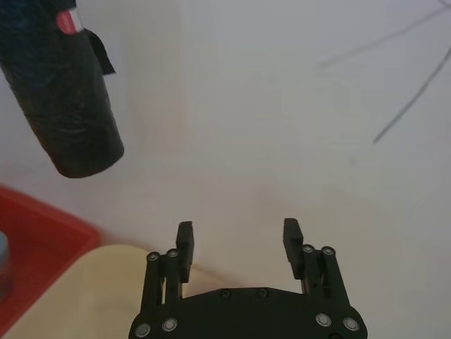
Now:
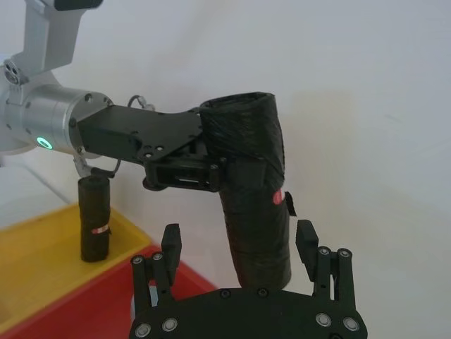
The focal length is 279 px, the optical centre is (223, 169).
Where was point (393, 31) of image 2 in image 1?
out of view
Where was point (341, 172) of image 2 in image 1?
[202, 53]
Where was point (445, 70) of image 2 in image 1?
out of view
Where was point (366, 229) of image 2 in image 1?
[232, 120]
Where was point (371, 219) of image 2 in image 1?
[236, 108]
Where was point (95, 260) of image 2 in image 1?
out of view
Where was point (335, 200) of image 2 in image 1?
[198, 89]
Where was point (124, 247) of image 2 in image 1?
out of view
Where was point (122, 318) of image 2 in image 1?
out of view
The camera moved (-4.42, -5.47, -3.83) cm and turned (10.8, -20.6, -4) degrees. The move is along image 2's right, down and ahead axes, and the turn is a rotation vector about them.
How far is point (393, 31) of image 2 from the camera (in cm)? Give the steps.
Same point in image 1: out of view, so can't triangulate
Depth ≈ 22.5 cm
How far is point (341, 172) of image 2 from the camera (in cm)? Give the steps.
Same point in image 1: (202, 53)
Lens distortion: small
With the camera's turn undone = (202, 53) rotated by (-10.8, 20.6, 4) degrees = (309, 110)
Disparity in y = 110 - 172 = -62 px
Pixels from centre = 110 - 169 = -59 px
Depth = (focal length * move down - pixels from centre * move ahead) / disparity = (279 * (-5.47) - (-59) * (-3.83)) / (-62) = (-1526.13 - 225.97) / (-62) = -1752.1 / (-62) = 28.3 cm
